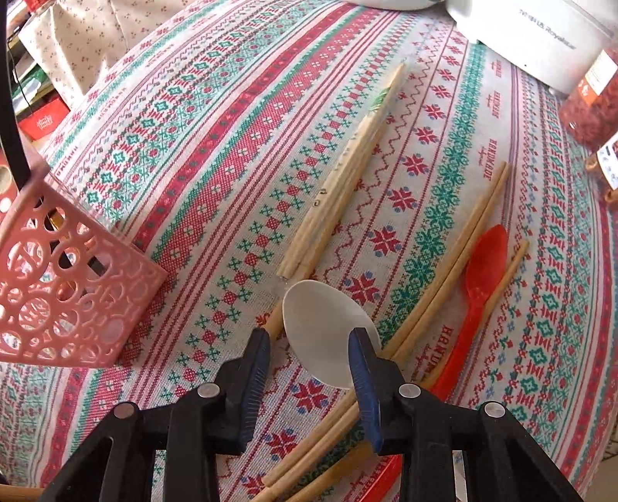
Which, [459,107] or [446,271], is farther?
[459,107]

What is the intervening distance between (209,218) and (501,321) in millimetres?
169

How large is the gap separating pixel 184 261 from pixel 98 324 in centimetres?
5.7

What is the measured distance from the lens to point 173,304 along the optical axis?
13.1 cm

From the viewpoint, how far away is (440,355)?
0.400 ft

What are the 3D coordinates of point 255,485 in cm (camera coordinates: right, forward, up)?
(-2.7, 10.3, -11.1)

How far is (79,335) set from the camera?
0.288ft

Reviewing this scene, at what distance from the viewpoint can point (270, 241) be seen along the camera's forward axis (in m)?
0.141

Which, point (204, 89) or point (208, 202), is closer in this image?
point (208, 202)

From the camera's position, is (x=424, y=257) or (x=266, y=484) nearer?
(x=266, y=484)

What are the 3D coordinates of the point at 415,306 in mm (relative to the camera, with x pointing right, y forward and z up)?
(51, 128, -23)

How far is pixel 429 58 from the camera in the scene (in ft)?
0.625

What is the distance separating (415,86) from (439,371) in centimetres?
19.8

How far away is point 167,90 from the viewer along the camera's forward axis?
7.19 inches

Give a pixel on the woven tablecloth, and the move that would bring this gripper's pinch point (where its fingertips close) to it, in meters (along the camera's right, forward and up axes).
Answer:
(216,116), offset (-0.065, 0.040, 0.135)

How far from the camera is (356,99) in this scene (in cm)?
17.2

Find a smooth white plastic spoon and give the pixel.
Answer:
[321, 320]

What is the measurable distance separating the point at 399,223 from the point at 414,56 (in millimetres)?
176

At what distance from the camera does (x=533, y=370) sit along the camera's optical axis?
11.4 centimetres
